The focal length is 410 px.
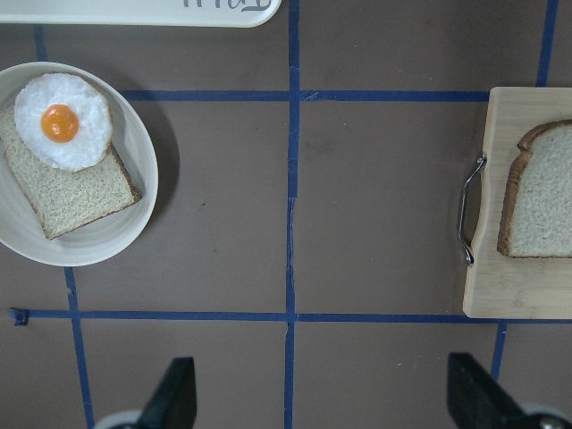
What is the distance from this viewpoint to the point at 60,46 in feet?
1.297

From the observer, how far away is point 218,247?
0.445 metres

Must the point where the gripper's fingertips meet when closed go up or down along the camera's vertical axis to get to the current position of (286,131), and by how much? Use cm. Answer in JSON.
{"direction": "up", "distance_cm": 14.0}

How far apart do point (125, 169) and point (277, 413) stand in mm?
333

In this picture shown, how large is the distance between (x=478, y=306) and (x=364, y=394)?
0.169m

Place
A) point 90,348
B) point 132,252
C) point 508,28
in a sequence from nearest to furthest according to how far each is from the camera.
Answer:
point 508,28 → point 132,252 → point 90,348

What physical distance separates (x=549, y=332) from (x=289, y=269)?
303mm

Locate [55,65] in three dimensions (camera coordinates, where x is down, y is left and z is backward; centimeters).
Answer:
(-13.3, 21.4, -37.4)

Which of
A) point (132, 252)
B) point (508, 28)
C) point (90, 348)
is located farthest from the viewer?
point (90, 348)

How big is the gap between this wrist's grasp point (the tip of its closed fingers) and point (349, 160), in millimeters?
287

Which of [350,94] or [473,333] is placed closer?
[350,94]

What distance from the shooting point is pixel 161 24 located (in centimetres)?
38.1

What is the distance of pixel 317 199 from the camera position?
0.430 meters

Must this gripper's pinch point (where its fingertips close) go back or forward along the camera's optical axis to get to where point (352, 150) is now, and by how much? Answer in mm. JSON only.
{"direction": "forward", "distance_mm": 257}

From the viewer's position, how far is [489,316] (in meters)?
0.444

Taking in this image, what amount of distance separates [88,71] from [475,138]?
0.386m

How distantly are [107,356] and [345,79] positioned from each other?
407 mm

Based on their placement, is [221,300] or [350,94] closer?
[350,94]

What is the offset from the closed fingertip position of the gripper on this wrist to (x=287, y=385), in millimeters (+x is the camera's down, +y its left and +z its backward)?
(145, 16, -328)

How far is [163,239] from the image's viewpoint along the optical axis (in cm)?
44.4

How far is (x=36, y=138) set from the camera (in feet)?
1.293

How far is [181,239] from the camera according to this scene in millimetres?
444

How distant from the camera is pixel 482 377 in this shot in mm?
125

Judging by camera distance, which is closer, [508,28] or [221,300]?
[508,28]

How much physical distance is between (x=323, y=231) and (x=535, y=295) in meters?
0.235

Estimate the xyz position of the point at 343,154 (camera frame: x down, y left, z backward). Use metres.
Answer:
(-0.058, -0.053, -0.417)

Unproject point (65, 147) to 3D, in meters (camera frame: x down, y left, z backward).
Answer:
(-0.061, 0.215, -0.394)
